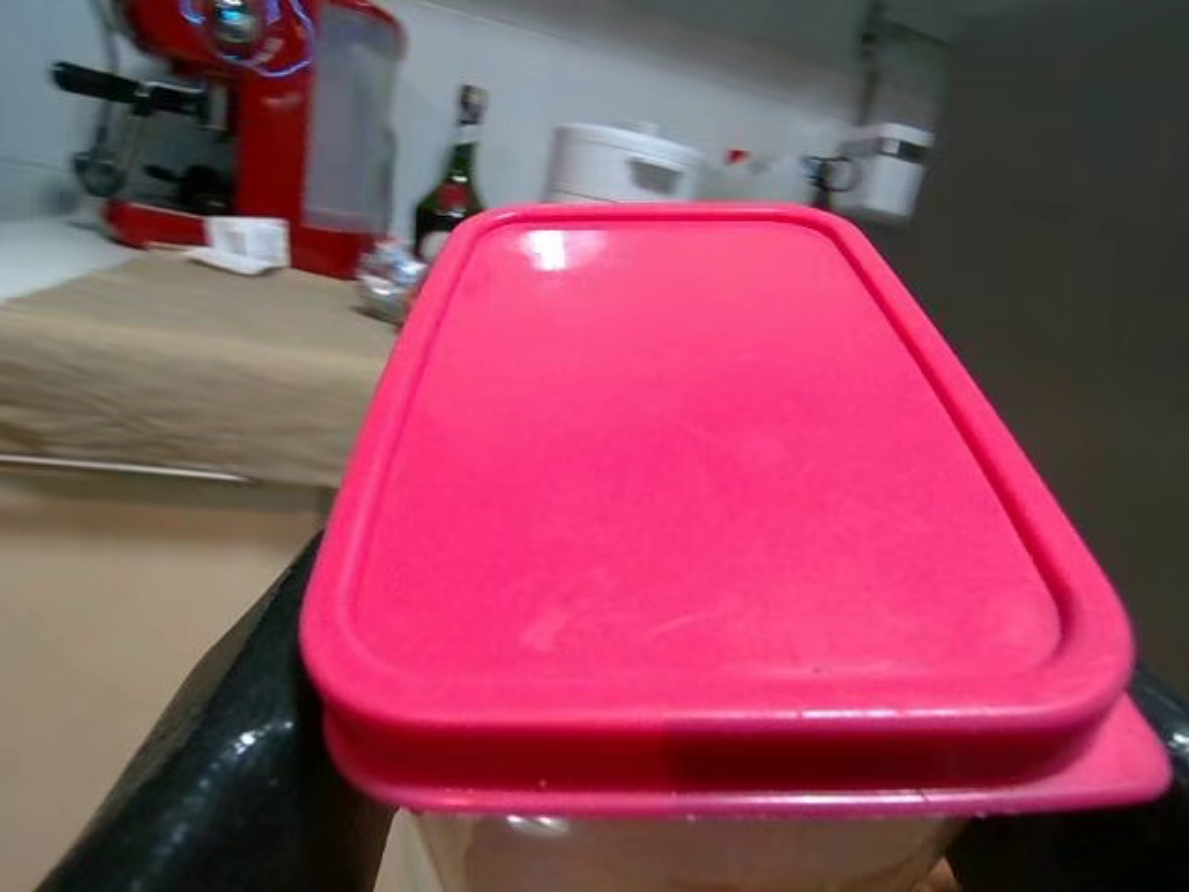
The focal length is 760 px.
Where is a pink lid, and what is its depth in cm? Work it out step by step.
Pixel: (706, 484)
Opposite edges: (335, 509), (1059, 509)
Size in pixels = 1059 - 335 = 724 px
Actual size ≈ 5.9 cm
Depth = focal length × actual size / size in pixels = 760 × 5.9 / 724 = 6.2 cm
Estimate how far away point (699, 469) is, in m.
0.067
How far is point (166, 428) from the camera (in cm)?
46.4
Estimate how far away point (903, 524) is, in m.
0.062
